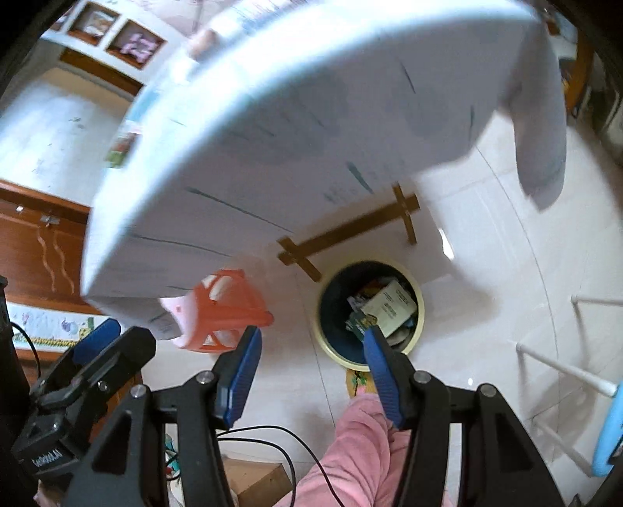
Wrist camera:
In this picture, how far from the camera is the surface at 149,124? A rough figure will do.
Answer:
Approximately 20 centimetres.
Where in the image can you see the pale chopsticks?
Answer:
This photo doesn't show any pale chopsticks.
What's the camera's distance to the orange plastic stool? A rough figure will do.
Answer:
Approximately 70 centimetres.
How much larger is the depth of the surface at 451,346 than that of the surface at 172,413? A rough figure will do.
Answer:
Approximately 50 centimetres.
